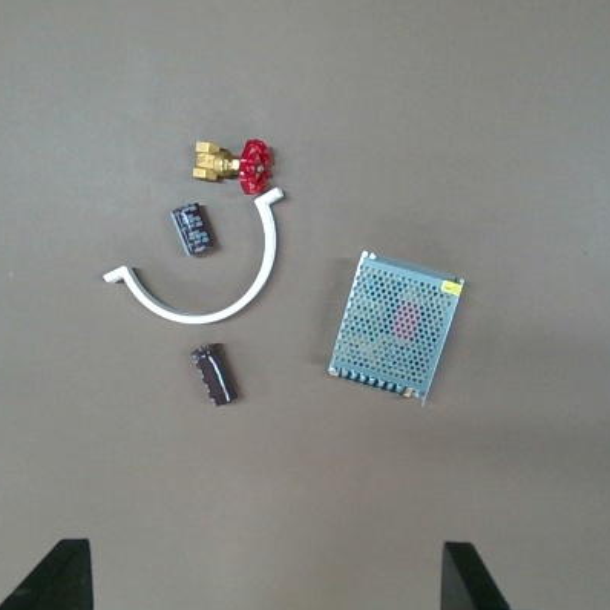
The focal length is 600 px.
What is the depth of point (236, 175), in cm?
59.3
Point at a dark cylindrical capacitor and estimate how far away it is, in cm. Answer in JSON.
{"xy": [215, 374], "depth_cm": 60.8}
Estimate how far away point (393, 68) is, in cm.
56.5
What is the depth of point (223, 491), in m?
0.654
